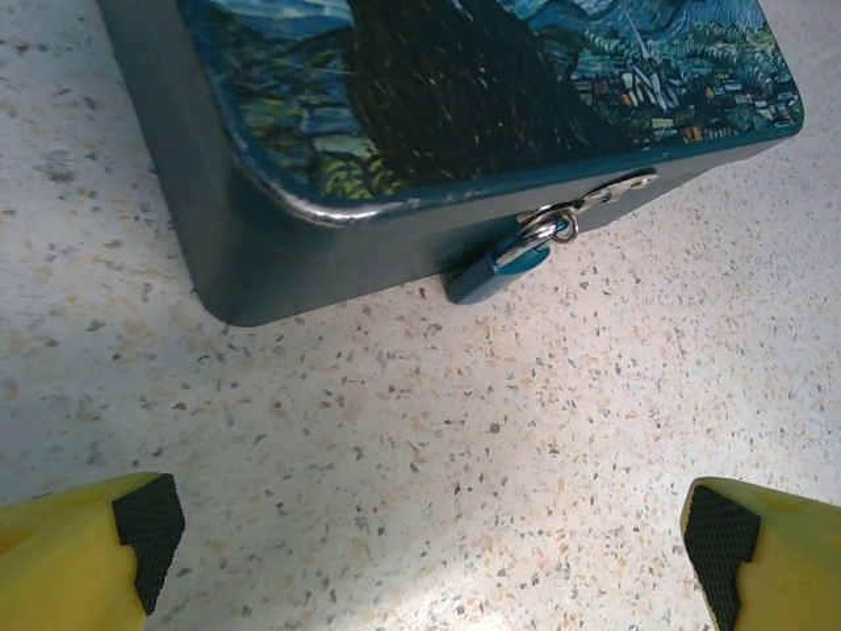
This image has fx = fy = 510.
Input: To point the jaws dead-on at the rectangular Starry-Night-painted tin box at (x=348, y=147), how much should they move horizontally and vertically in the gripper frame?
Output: You'd go 12 millimetres left and 60 millimetres up.
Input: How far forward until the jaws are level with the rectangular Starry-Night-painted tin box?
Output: Something like 12 millimetres.
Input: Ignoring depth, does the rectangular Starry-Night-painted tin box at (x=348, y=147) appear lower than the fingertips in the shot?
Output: No.
